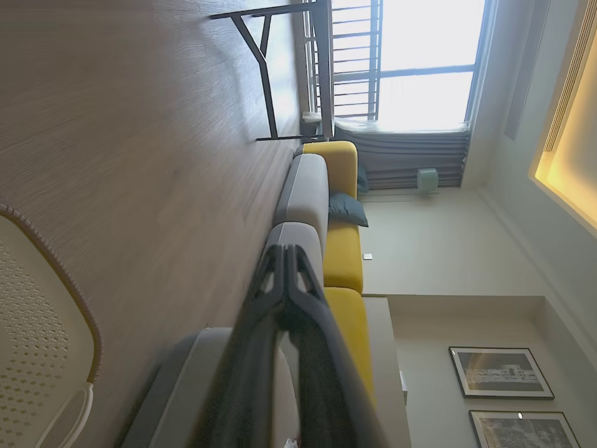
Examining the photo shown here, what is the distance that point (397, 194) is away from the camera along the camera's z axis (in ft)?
12.272

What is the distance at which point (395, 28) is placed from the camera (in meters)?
3.092

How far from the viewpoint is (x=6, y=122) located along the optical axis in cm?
43.8

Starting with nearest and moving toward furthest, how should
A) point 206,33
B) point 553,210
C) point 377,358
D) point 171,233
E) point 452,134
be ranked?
point 171,233
point 206,33
point 377,358
point 553,210
point 452,134

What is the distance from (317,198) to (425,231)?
1.489 m

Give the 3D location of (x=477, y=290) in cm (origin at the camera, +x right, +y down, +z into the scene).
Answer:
(142.1, 53.3, 243.0)

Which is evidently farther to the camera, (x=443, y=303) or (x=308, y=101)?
(x=308, y=101)

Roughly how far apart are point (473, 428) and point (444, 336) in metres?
0.666

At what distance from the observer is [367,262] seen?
2.796 meters

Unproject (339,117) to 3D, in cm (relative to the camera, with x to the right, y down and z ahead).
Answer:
(49.8, -129.8, 366.4)

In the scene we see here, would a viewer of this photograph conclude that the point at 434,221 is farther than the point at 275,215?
Yes

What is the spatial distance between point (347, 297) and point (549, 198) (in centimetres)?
195.4

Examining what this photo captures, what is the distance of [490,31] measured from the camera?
9.318 ft

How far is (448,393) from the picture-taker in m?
2.072

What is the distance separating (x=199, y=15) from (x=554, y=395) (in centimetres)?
295.1

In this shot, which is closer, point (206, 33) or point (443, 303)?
point (206, 33)

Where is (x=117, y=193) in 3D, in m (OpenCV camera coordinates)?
(-0.411, -0.070, 0.676)

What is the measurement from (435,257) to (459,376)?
3.298ft

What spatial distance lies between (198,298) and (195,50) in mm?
871

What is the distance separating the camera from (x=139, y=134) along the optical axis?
2.461ft

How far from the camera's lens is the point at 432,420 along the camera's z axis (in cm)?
194.0

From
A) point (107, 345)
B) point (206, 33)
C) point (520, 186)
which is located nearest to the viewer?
point (107, 345)

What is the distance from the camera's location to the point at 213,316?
1.149m
